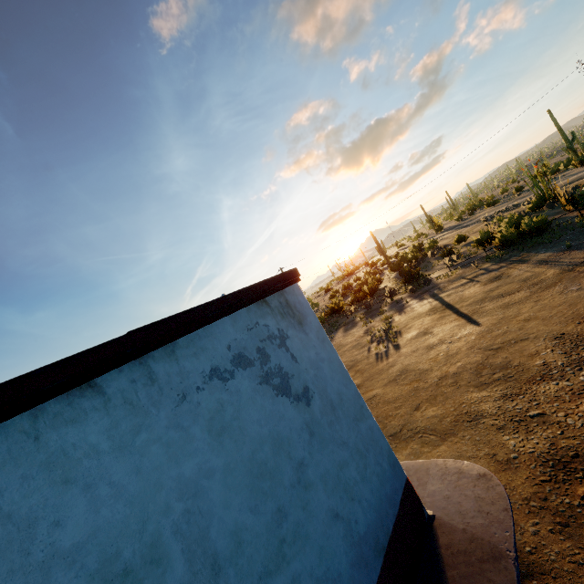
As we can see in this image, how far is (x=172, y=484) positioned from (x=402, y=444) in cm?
660

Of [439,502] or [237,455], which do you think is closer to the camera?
[237,455]

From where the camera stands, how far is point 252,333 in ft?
13.5

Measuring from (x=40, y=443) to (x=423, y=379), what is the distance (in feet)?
33.8

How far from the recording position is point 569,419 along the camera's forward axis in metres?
5.56

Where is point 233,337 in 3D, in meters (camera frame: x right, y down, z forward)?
(-0.78, 0.60, 3.87)

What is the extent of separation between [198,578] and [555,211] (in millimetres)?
33996

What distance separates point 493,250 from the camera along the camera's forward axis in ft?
78.3

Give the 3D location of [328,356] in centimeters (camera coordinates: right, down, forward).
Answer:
(63, 113, 511)

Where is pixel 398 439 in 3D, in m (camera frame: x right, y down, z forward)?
(2.85, 3.94, 7.82)

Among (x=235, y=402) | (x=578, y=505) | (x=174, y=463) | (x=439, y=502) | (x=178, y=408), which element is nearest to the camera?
(x=174, y=463)

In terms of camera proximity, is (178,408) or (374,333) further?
(374,333)

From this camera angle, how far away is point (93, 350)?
2.63 metres

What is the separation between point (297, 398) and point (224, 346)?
1355mm

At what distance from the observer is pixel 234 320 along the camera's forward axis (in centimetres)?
400

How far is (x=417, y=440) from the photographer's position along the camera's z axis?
7.36 m

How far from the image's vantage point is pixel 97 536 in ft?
7.29

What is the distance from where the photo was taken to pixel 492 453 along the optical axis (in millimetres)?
5766

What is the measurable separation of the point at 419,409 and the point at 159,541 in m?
7.87

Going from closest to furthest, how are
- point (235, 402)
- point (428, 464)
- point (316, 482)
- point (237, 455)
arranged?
1. point (237, 455)
2. point (235, 402)
3. point (316, 482)
4. point (428, 464)

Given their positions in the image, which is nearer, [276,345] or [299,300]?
[276,345]

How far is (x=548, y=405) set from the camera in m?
6.16

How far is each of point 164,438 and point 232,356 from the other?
1188 mm
